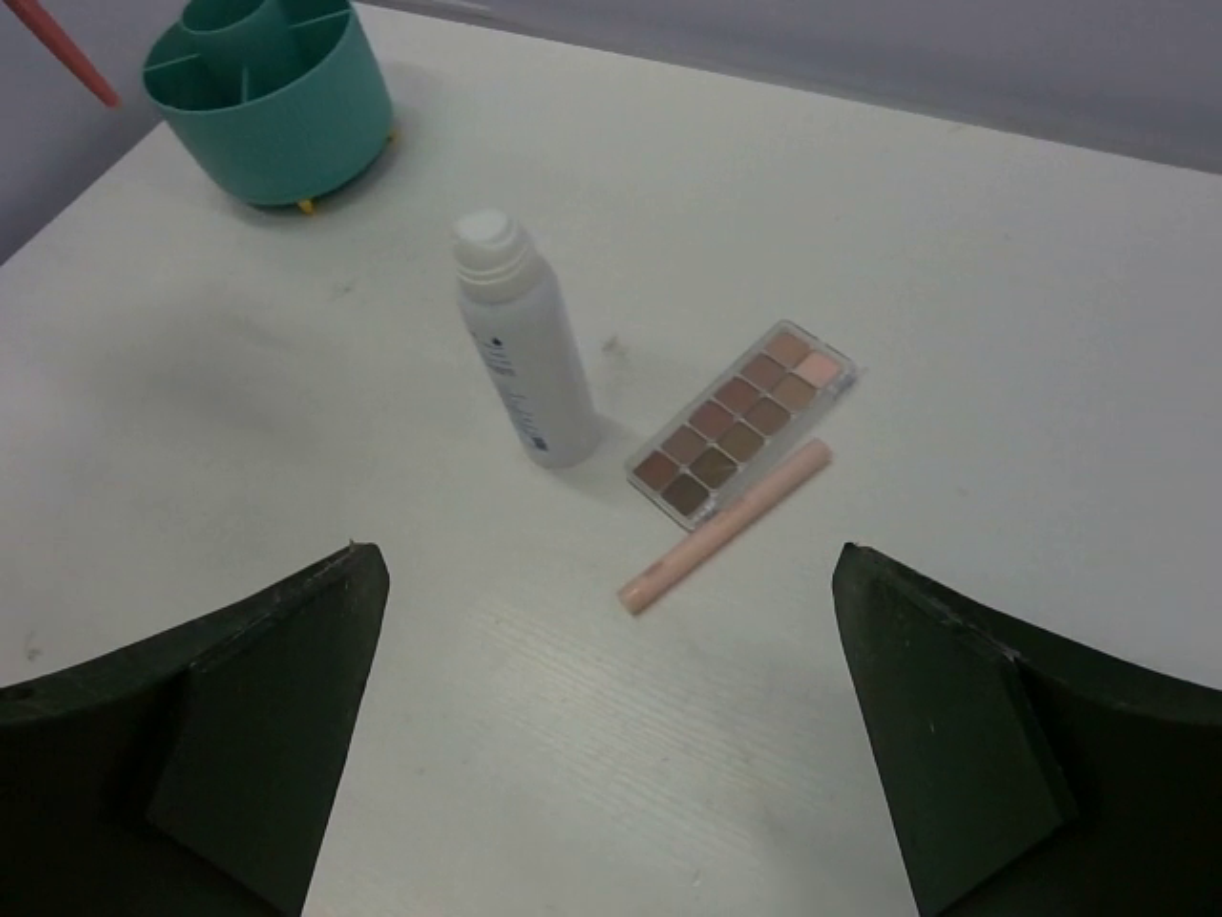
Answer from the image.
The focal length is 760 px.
> If you removed whichever of the pinkish-brown palette or the white bottle located at 510,300 is further right in the image, which would remain?
The white bottle
> False or true: from the camera, it is false that the white bottle located at 510,300 is right of the pinkish-brown palette?
True
